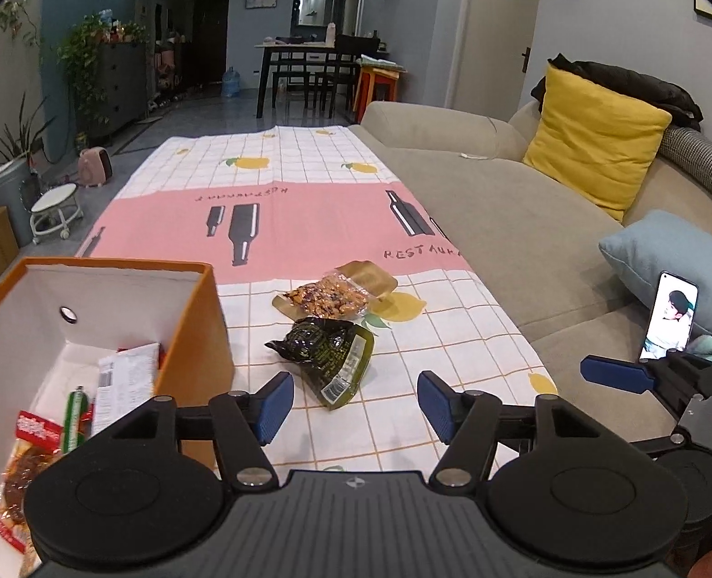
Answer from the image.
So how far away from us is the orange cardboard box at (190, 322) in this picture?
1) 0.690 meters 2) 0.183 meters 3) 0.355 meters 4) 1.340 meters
2

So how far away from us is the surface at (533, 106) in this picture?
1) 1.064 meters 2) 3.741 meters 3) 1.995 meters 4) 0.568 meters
1

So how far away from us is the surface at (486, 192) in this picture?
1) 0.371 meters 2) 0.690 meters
2

